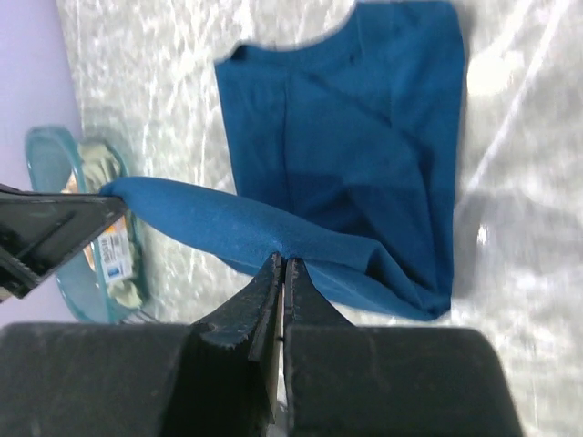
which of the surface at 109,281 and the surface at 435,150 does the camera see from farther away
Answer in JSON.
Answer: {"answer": "surface at 109,281"}
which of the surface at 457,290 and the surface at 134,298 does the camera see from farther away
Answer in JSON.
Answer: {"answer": "surface at 134,298"}
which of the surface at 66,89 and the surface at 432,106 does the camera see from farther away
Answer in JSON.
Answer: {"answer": "surface at 66,89"}
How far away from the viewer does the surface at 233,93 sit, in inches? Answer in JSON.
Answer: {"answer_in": 14.2}
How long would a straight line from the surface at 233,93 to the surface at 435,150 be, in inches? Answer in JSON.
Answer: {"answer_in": 8.3}
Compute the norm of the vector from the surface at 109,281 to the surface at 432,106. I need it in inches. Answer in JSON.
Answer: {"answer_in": 21.5}
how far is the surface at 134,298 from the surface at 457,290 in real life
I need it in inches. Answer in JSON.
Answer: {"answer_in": 21.9}
